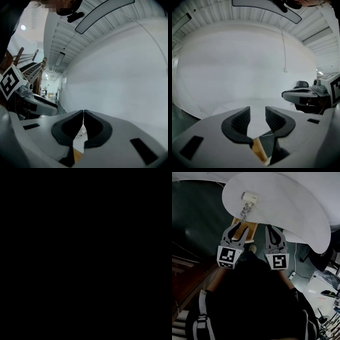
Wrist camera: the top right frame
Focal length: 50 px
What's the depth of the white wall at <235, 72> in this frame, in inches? 29.0
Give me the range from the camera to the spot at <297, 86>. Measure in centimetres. 95.5
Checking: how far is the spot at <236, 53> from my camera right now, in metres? 0.716
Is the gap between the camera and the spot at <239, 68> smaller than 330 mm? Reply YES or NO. NO
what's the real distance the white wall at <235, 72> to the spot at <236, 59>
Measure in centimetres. 21.4
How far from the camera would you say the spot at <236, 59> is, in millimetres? 726
